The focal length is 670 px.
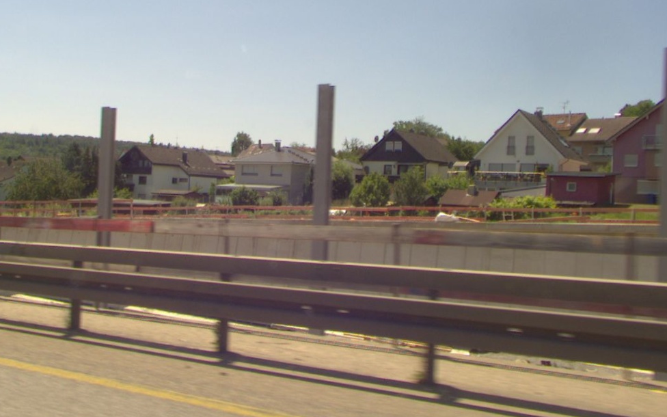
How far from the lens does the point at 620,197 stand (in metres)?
73.6

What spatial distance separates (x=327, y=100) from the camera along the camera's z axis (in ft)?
36.8

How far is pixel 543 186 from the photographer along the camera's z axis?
65.7 meters

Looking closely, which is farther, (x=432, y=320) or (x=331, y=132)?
(x=432, y=320)

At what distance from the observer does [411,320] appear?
32403mm

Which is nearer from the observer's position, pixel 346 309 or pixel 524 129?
pixel 346 309

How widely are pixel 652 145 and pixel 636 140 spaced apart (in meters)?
1.52

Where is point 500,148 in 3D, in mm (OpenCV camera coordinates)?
(19251, -6829, 81272)

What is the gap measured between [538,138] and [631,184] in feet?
35.4

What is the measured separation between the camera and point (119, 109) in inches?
531

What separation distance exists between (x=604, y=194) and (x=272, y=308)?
4088cm

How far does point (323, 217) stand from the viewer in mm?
11275

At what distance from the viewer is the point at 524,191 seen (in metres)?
66.6

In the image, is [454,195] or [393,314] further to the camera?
[454,195]

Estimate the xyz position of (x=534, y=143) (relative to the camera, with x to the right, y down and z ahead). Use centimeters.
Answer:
(2243, -719, 7916)

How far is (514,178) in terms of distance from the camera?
77.7 m

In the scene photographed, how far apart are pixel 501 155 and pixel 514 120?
163 inches

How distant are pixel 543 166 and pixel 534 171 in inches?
43.8

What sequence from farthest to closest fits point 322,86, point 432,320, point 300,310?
point 300,310
point 432,320
point 322,86

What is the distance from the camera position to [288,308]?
35.2m

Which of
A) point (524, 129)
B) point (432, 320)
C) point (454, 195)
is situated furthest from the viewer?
point (524, 129)

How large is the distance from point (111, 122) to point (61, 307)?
5.81 m

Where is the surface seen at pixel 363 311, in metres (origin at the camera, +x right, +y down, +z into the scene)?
(1.36, 4.83, 33.51)
